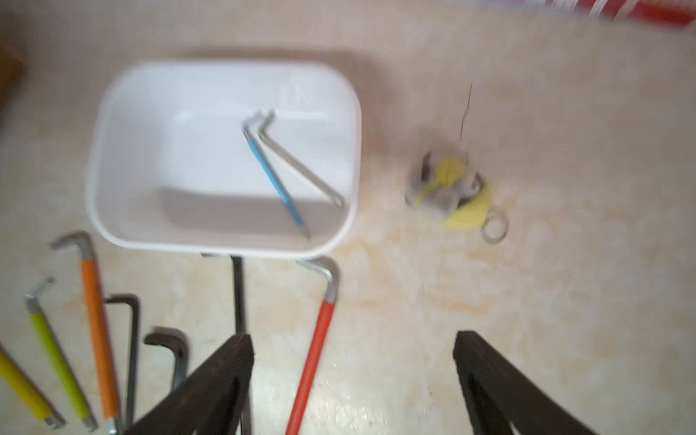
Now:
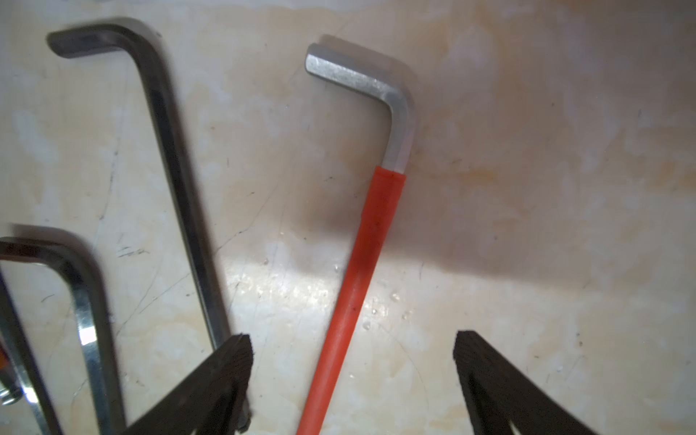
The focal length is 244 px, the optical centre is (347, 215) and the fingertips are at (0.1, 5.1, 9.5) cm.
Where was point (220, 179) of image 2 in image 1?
[256, 305]
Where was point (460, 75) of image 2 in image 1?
[356, 264]
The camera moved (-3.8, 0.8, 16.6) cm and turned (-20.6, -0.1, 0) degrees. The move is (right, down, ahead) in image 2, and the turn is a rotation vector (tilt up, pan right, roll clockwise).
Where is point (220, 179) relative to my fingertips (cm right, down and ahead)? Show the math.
Same point in image 1: (256, 305)
Lens distortion: small
Corrected for the turn = (256, 305) rotated by (20.6, 0.1, 0) degrees = (262, 213)
Parallax in x = 262 - 220 = 42 px
Pixels from centre = 262 - 347 = -85 px
Depth = (focal length * move right - pixels from centre * move ahead) / parallax = (244 * (-3.8) - (-85) * 16.6) / 42 = (-927.2 - (-1411)) / 42 = 483.8 / 42 = 11.5 cm
Right of the camera = (x - centre x) * depth / focal length = (220 - 347) * 11.5 / 244 = -6.0 cm
Down from the camera = (y - centre y) * depth / focal length = (179 - 215) * 11.5 / 244 = -1.7 cm
From the fingertips = (right, down, depth) - fingertips = (-6.0, -1.7, 11.5) - (0.1, 5.1, 9.5) = (-6.1, -6.8, 2.0) cm
If I closed now, would that point be between the fingertips? no
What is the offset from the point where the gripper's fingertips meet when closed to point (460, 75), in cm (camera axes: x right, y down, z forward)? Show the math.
Same point in image 1: (356, 264)
Lens distortion: small
Corrected for the turn = (356, 264) rotated by (20.6, 0.1, 0) degrees = (356, 175)
Parallax in x = 356 - 460 = -104 px
Pixels from centre = 356 - 347 = 9 px
Depth = (focal length * move right - pixels from centre * move ahead) / parallax = (244 * (-3.8) - 9 * 16.6) / (-104) = (-927.2 - 149.4) / (-104) = -1076.6 / (-104) = 10.4 cm
Right of the camera ≈ 4.8 cm
Down from the camera ≈ -5.5 cm
From the fingertips = (right, down, depth) - fingertips = (4.8, -5.5, 10.4) - (0.1, 5.1, 9.5) = (4.7, -10.6, 0.9) cm
If I closed now, would that point be between the fingertips? no
